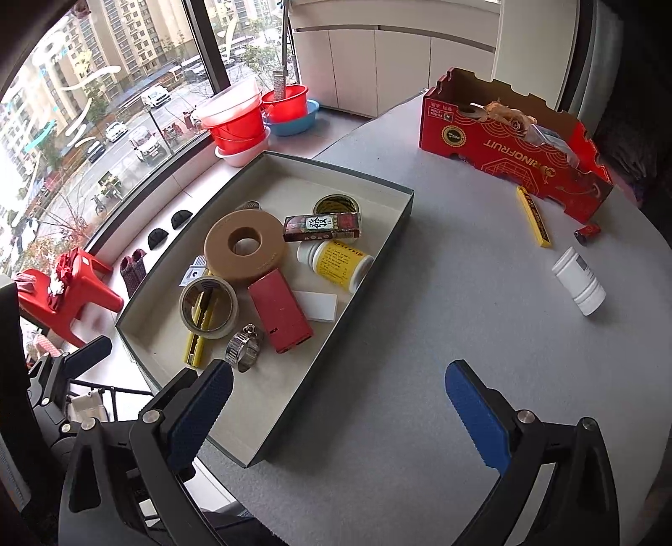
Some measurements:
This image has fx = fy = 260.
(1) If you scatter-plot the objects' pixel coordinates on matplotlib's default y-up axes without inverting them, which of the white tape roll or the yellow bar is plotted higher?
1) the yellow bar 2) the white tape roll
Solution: 2
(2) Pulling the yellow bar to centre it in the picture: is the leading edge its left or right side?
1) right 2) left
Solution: 2
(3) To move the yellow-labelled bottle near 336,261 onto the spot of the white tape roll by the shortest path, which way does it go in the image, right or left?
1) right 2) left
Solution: 2
